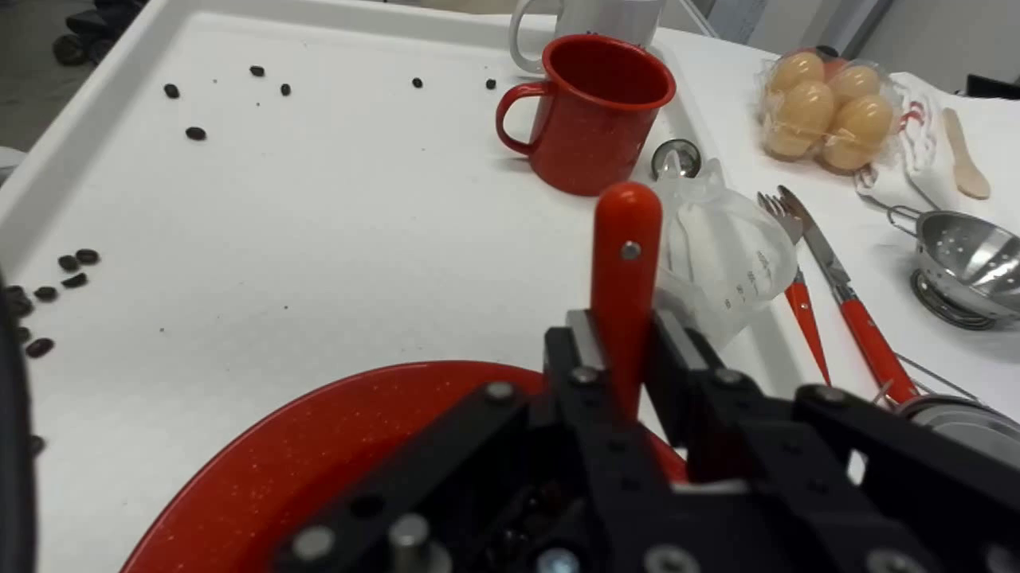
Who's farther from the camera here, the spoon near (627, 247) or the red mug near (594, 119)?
the red mug
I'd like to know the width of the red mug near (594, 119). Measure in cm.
8.2 cm
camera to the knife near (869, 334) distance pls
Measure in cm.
36.5 cm
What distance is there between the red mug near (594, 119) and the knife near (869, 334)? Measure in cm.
21.8 cm
